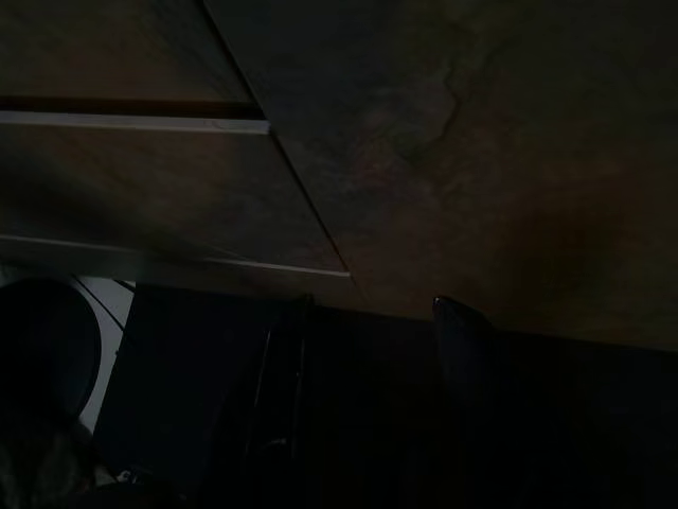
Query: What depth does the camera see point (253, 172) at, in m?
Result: 0.220 metres.
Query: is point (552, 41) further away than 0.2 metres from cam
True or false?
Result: False.
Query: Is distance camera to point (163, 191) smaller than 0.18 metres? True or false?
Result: False.
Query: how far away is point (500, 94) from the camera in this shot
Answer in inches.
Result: 5.2 inches.
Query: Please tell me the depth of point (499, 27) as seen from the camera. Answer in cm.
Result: 10.8 centimetres.
